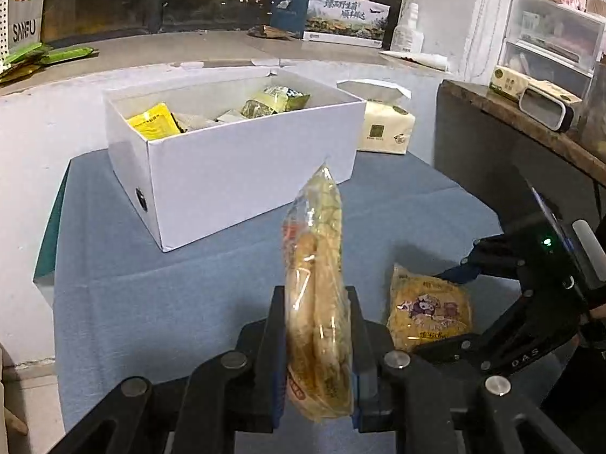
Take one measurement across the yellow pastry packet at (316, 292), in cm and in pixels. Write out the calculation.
True size ≈ 2.0 cm
Edge pixels: (285, 294), (346, 291)
Apparent size = sqrt((346 - 285)^2 + (294 - 291)^2) = 61 px
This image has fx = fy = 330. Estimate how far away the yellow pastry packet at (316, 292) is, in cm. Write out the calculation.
Depth = focal length * true size / apparent size = 330 * 2.0 / 61 = 10.8 cm
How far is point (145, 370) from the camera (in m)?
0.202
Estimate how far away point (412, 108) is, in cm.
78.2
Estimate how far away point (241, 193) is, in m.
0.338
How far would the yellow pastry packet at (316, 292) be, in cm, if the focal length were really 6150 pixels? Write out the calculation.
Depth = focal length * true size / apparent size = 6150 * 2.0 / 61 = 201.6 cm
